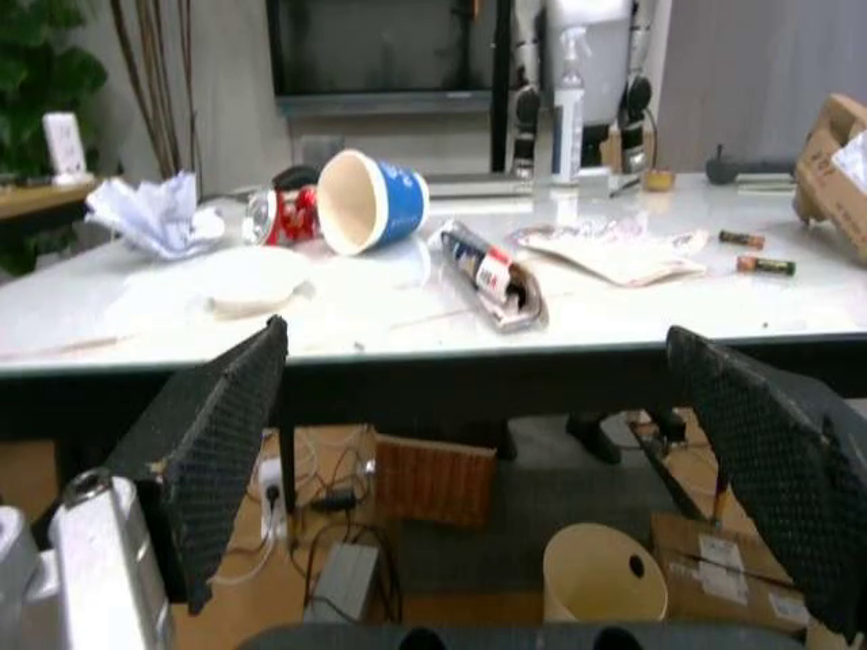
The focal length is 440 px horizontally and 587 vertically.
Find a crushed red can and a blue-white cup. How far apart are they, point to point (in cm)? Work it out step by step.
Crushed red can: pixel (278, 217), depth ≈ 49.1 cm
Blue-white cup: pixel (371, 202), depth ≈ 49.0 cm
Gap in the image plane ≈ 10.6 cm
Depth gap = 49.1 - 49.0 = 0.1 cm
Straight-line distance = √(gap in the image plane² + depth gap²) = √(10.6² + 0.1²) = 10.6 cm
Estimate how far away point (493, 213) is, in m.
0.653
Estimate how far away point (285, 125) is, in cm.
256.3
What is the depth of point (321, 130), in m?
2.551
